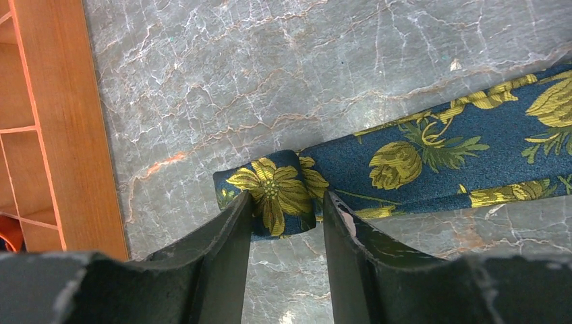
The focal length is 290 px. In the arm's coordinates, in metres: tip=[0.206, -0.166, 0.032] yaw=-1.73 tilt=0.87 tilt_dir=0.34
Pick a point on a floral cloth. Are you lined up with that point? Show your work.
Floral cloth: at (475, 153)
Where the gripper would land, going straight down: (286, 199)
Offset right in the picture ≈ 0.081 m
Offset up in the picture ≈ 0.027 m
Picture right, in the arm's axes = (cos(yaw), sin(yaw)) = (cos(-1.73), sin(-1.73)) = (-0.159, -0.987)
Picture up, in the arm's axes = (-sin(yaw), cos(yaw)) = (0.987, -0.159)
Move = offset right × picture right + offset up × picture up = 0.081 × (-0.159, -0.987) + 0.027 × (0.987, -0.159) = (0.014, -0.084) m
Target = tip + move = (0.206, -0.166) + (0.014, -0.084) = (0.220, -0.250) m
Distance to move = √(0.014² + (-0.084)²) = 0.085 m
Lined up (within 0.02 m)? 0.085 ≥ 0.02, so no
